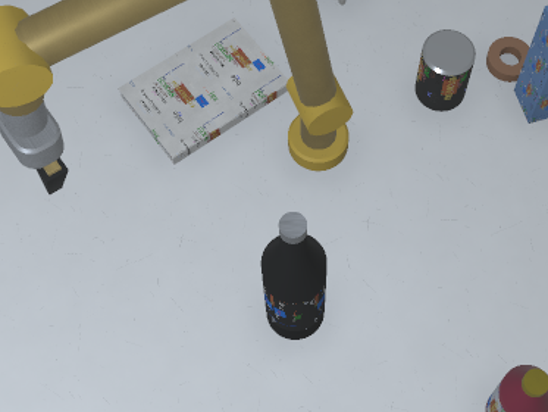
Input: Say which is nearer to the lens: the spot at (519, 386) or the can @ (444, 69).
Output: spot at (519, 386)
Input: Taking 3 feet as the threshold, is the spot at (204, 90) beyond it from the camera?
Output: yep
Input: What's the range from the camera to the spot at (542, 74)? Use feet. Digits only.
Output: 4.4
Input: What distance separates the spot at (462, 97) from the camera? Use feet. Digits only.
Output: 4.7
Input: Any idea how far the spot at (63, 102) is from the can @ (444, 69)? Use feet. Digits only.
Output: 1.8
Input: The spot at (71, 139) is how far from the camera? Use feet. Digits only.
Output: 4.8
